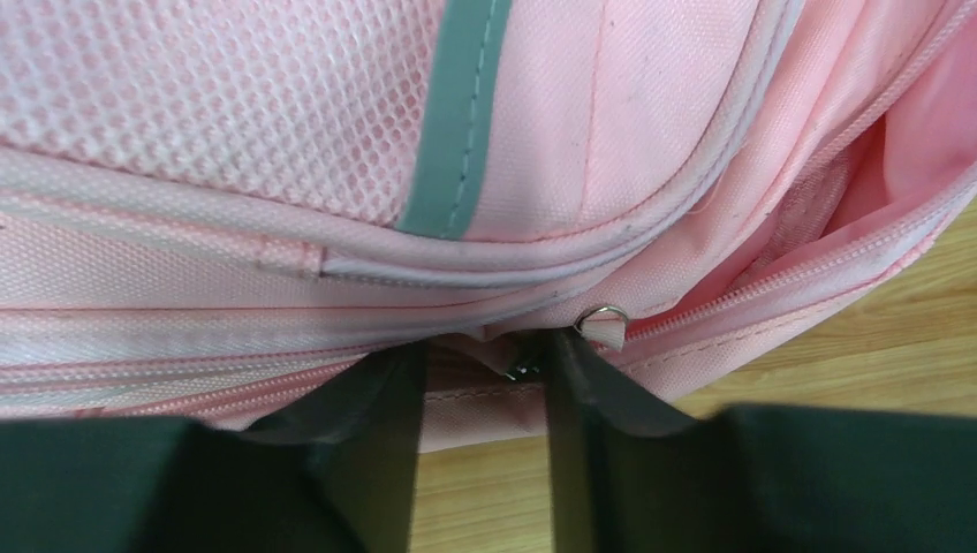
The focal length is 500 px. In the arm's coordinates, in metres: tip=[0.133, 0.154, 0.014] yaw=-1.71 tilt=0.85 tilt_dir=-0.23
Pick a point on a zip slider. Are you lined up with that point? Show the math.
Zip slider: pixel (524, 369)
Spot straight below the gripper: (463, 333)
Error right in the picture ~ 0.017 m
Error up in the picture ~ -0.009 m
Picture right, in the arm's axes = (cos(yaw), sin(yaw)) = (cos(-1.71), sin(-1.71)) = (-0.139, -0.990)
Picture up, in the arm's axes = (-sin(yaw), cos(yaw)) = (0.990, -0.139)
Move = error right * picture right + error up * picture up = 0.017 * (-0.139, -0.990) + (-0.009) * (0.990, -0.139) = (-0.011, -0.016) m
Goal = tip + move = (0.133, 0.154) + (-0.011, -0.016) = (0.122, 0.138) m
Distance to move = sqrt((-0.011)**2 + (-0.016)**2) = 0.019 m
Lined up (within 0.02 m)? 0.019 < 0.02, so yes
